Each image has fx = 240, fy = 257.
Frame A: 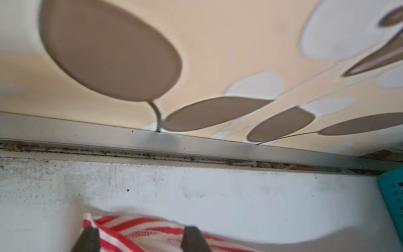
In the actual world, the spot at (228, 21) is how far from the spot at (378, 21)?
It comes to 8.7cm.
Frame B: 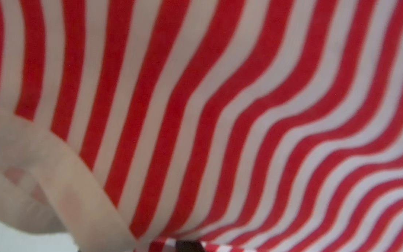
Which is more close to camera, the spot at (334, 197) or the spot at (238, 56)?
That would be the spot at (238, 56).
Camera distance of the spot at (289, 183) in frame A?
35.3cm.
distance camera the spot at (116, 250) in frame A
Somewhere near 16.3cm.
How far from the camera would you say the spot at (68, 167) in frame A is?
17.7cm, roughly.
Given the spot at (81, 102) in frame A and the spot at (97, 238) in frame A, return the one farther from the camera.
I'd go with the spot at (81, 102) in frame A.
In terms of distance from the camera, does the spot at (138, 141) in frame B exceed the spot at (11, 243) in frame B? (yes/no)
no
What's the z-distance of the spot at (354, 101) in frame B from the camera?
Its depth is about 7.8cm.
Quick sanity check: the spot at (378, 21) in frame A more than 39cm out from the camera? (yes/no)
no
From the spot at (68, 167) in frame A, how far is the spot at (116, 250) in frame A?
Roughly 6.6cm in a straight line.
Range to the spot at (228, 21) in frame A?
The depth is 13.1cm.
